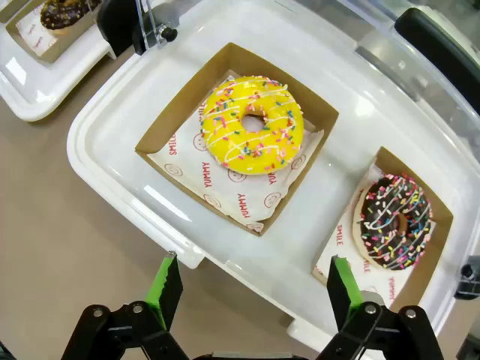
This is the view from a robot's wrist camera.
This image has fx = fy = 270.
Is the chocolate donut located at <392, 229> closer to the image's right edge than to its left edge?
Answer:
Yes
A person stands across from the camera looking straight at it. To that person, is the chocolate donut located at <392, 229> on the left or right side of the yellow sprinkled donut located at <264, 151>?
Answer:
Left
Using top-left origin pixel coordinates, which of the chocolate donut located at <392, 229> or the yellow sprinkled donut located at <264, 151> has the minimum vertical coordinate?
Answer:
The yellow sprinkled donut
